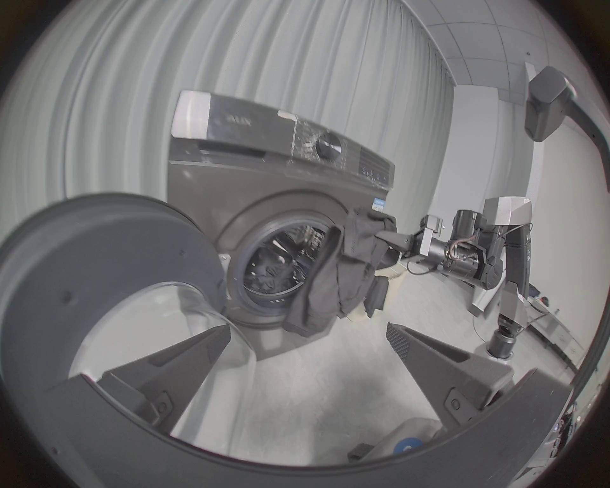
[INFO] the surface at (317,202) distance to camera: 40 cm.
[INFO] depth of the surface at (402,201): 162 cm.
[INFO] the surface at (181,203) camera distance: 24 cm.
